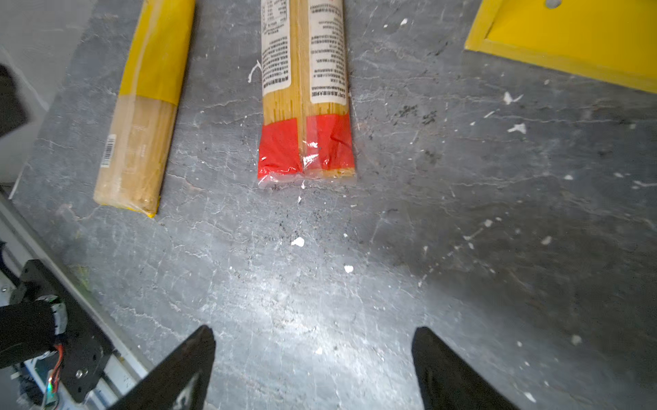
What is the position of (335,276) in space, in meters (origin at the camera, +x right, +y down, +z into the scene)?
(0.018, 0.060, 0.205)

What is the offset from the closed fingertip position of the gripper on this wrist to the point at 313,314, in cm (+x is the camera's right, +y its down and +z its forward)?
(0.0, 4.2, 11.2)

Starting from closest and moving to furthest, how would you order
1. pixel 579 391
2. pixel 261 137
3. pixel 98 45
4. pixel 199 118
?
pixel 579 391
pixel 261 137
pixel 199 118
pixel 98 45

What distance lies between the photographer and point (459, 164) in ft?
0.610

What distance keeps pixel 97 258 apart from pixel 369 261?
1.134ft

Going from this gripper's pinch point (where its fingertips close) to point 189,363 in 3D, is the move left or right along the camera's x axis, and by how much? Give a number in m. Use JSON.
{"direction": "left", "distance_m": 0.039}

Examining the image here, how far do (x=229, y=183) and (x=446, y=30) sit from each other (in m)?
0.247

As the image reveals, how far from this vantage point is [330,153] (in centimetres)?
20.1

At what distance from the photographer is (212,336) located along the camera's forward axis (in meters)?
0.092

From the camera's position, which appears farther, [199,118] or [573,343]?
[199,118]

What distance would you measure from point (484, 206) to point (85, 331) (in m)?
0.442

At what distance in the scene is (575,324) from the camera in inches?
6.06

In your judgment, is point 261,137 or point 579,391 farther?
point 261,137

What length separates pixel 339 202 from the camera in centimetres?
21.3

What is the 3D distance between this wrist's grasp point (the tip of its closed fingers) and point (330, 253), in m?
0.116

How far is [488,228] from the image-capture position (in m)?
0.175

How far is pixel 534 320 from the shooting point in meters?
0.160

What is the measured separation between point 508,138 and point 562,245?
8.0cm

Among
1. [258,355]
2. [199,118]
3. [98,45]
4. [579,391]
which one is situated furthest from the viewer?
[98,45]

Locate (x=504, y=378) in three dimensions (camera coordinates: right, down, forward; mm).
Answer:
(134, 115, 161)

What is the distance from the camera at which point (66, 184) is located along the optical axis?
1.108 feet

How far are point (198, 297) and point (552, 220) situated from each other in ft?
1.035

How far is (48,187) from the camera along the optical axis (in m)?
0.350

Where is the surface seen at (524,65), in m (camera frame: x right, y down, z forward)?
(0.165, -0.103, 0.180)

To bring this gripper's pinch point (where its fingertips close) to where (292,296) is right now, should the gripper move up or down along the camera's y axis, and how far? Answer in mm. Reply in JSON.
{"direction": "down", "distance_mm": 30}

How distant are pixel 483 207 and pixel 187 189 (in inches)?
11.52

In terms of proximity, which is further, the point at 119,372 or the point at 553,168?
the point at 119,372
